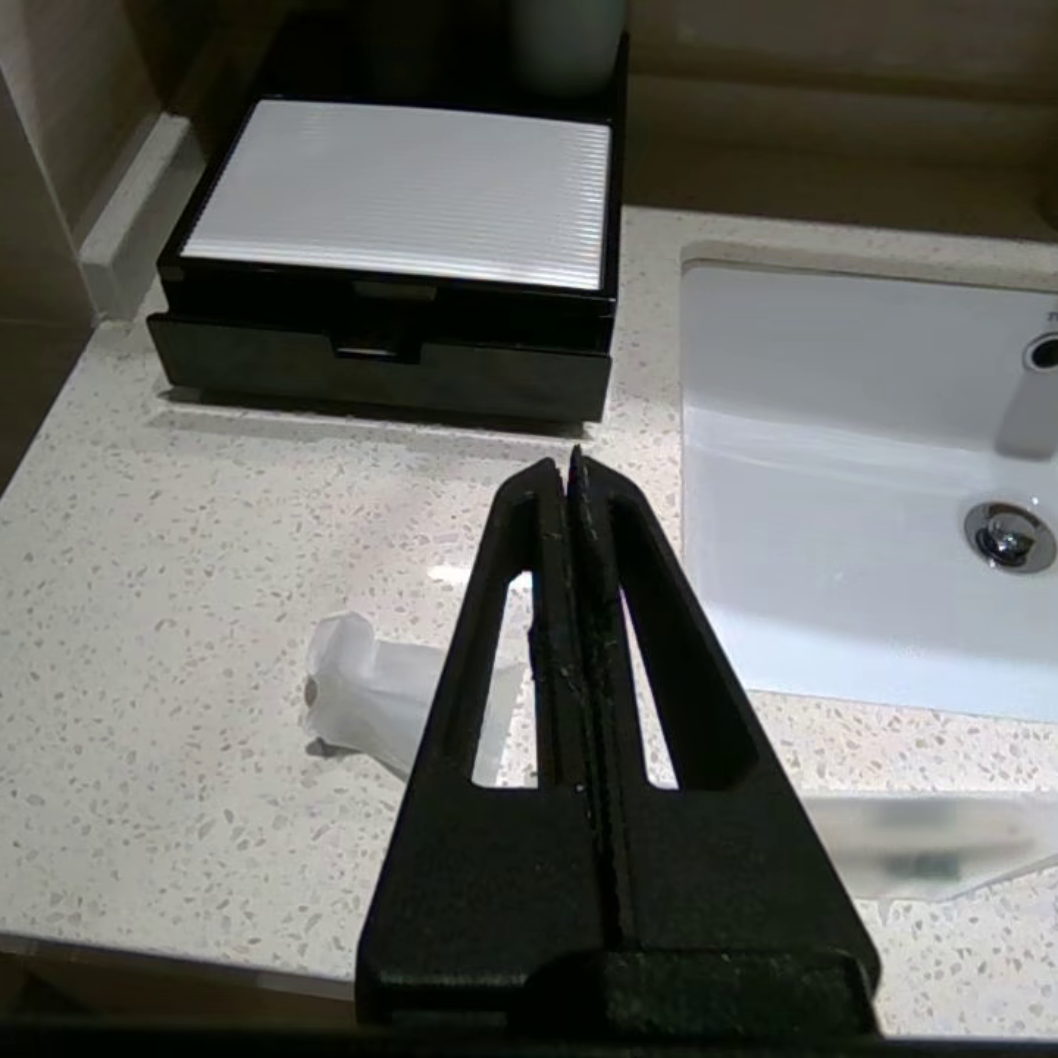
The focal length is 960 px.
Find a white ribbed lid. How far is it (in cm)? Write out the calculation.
Pixel: (372, 188)
Edge pixels: (222, 175), (603, 207)
Span in pixels = √((603 - 222)² + (207 - 175)²) = 382 px
Real span ≈ 19.5 cm
Distance = focal length × real span / span in pixels = 960 × 19.5 / 382 = 49.0 cm
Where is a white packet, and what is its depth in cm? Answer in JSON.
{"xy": [372, 673], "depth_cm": 36.0}
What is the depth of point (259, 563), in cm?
42.4
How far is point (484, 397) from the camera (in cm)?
45.5
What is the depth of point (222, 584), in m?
0.417
